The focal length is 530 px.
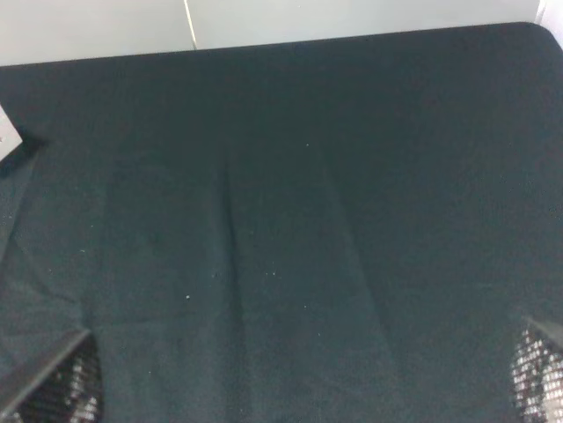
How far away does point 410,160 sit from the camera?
50.1 cm

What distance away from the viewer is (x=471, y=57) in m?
0.60

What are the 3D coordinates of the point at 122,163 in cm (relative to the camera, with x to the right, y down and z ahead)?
(-15.7, -4.8, 52.5)

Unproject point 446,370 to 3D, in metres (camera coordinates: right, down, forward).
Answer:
(0.112, 0.109, 0.371)

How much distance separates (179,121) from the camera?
22.12 inches

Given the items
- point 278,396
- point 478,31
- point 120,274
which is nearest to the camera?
point 278,396

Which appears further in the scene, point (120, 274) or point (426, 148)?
point (426, 148)

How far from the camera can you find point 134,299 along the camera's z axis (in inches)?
16.69

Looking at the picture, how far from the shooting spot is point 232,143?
0.53 m

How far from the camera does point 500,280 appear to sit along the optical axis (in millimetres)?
413

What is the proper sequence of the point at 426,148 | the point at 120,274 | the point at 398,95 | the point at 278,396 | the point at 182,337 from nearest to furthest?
the point at 278,396 → the point at 182,337 → the point at 120,274 → the point at 426,148 → the point at 398,95

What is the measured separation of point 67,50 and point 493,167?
50.7 centimetres

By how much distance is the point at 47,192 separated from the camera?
1.660ft

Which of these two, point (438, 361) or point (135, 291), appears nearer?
point (438, 361)

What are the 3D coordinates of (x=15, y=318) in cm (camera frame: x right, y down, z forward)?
(-20.8, 8.2, 42.1)

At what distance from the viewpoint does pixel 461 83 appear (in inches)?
22.45

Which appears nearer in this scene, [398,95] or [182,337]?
[182,337]

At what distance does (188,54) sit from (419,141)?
29.8 centimetres

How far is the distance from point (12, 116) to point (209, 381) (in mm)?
386

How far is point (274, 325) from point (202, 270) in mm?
79

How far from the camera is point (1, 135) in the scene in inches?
20.94

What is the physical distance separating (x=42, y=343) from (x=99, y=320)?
0.04 metres

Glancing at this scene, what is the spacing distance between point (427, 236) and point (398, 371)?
0.12m
